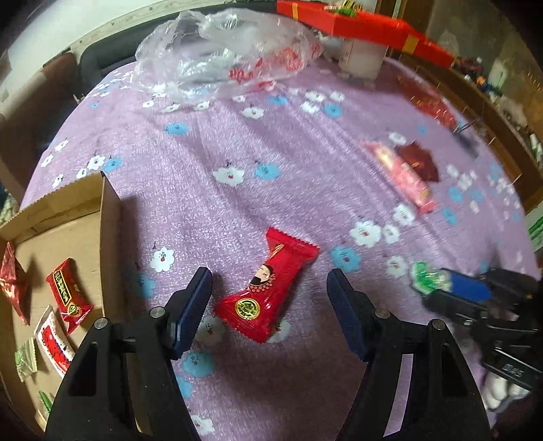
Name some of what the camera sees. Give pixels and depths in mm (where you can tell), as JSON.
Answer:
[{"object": "red candy", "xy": [266, 288], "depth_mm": 113}, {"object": "cardboard box", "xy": [68, 244]}, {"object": "desk", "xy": [272, 163], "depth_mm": 174}]

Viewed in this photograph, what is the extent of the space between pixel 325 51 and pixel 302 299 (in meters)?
0.497

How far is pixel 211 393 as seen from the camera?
0.299 feet

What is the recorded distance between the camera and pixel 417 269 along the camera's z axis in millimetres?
128

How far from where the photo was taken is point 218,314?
0.113 metres

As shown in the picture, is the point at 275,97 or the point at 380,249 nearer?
the point at 380,249

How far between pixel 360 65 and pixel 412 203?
30.2cm

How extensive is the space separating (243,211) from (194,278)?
0.063m

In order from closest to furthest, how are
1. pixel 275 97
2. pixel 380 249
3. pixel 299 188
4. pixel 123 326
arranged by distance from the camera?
pixel 123 326 < pixel 380 249 < pixel 299 188 < pixel 275 97

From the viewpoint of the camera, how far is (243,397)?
0.092 meters

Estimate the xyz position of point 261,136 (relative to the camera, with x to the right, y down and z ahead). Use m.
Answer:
(-0.007, -0.082, 0.189)

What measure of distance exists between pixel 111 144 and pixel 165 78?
0.099 meters

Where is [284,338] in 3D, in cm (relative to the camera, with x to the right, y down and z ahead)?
(0.9, 7.0, 11.2)

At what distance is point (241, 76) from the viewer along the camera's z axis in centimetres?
20.7

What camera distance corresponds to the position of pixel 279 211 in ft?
0.503

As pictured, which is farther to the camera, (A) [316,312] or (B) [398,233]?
(B) [398,233]

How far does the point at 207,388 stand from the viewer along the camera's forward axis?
93 mm

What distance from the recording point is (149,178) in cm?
16.2
